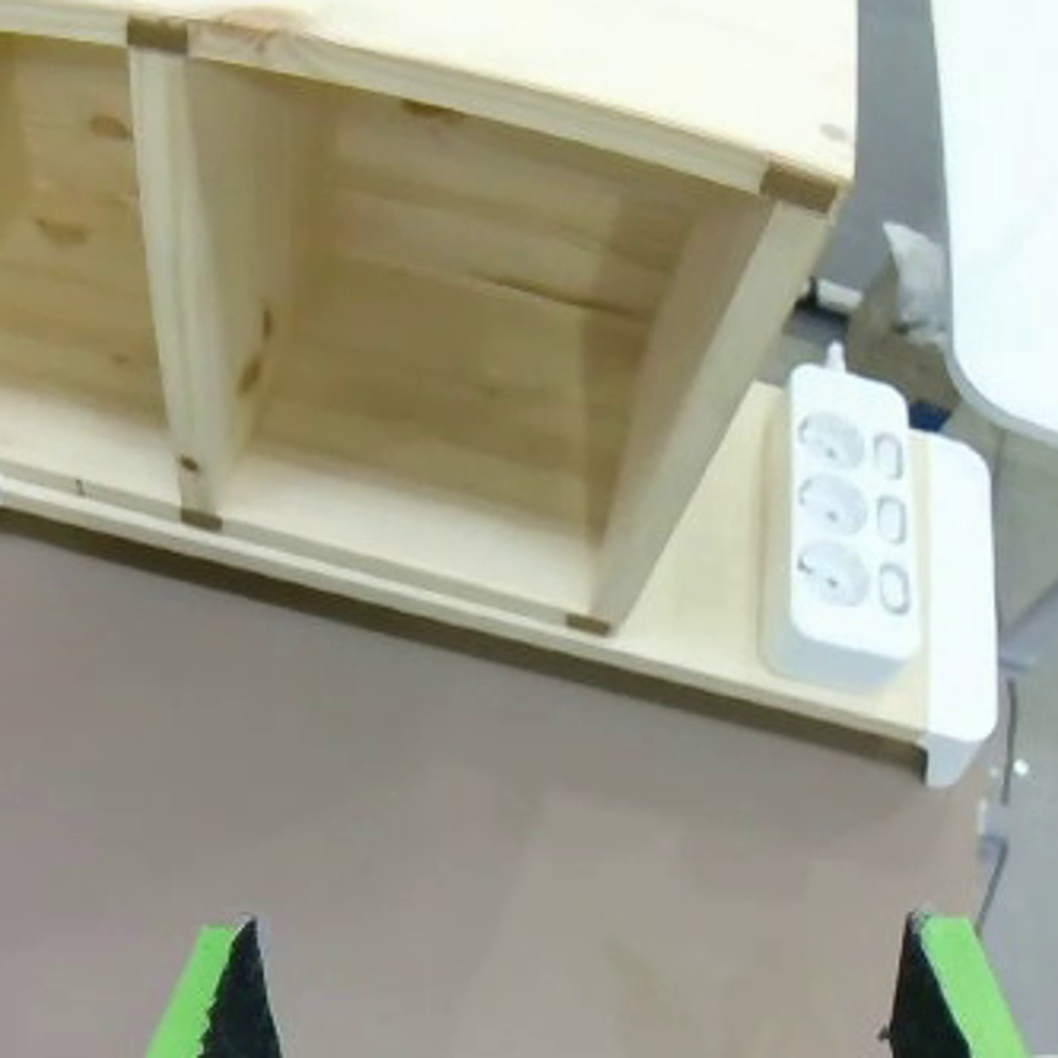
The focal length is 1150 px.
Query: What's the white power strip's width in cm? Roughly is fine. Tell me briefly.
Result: The white power strip is roughly 8 centimeters across.
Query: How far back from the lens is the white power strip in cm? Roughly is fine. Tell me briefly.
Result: The z-distance from the camera to the white power strip is 56 centimeters.
